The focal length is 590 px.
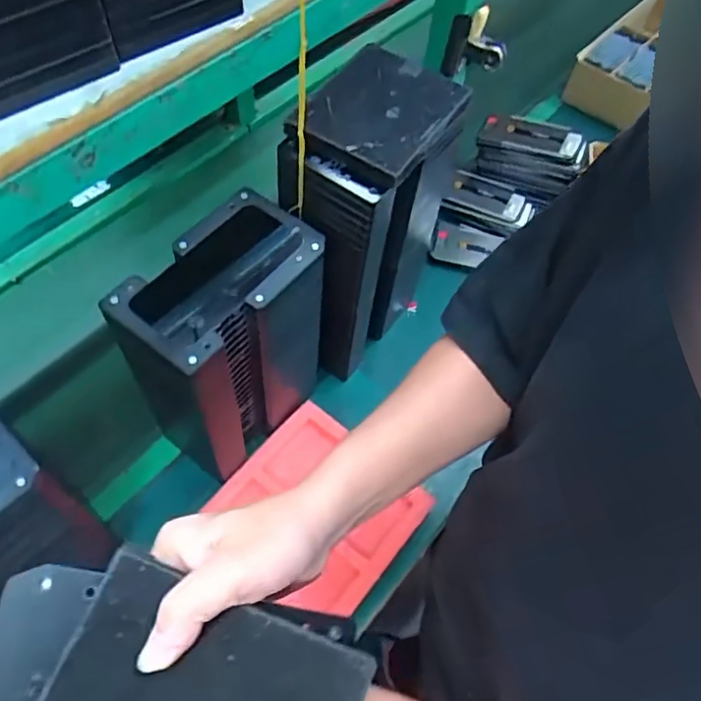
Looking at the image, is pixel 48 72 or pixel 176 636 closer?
pixel 176 636

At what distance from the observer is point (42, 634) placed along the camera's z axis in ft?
0.96

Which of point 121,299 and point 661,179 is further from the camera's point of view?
point 121,299

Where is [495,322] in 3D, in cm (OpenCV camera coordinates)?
(10.9, -2.1, 44.4)

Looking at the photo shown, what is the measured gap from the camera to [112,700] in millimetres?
281

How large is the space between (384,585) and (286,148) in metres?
0.48

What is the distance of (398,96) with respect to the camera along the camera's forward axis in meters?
0.58

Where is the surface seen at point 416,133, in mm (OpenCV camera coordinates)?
(61, -202, 552)

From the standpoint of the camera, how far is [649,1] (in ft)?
4.22

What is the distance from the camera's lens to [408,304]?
0.89m

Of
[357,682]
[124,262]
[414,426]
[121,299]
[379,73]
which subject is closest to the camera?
[357,682]

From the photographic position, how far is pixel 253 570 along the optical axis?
0.986 feet

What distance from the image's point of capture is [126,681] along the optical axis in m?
0.28

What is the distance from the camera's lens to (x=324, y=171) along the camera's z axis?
54.6 centimetres

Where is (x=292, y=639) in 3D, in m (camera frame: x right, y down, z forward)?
(-0.031, 0.156, 0.314)

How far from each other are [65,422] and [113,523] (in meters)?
0.16

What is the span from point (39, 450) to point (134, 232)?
0.38 meters

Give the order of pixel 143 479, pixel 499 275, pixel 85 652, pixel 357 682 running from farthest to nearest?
pixel 143 479 > pixel 499 275 > pixel 357 682 > pixel 85 652

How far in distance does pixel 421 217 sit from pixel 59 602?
0.57 metres

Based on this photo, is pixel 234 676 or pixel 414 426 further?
pixel 414 426

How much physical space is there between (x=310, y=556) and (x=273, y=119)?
95.0 cm

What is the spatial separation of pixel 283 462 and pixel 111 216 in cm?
50.7

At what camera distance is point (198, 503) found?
724 mm
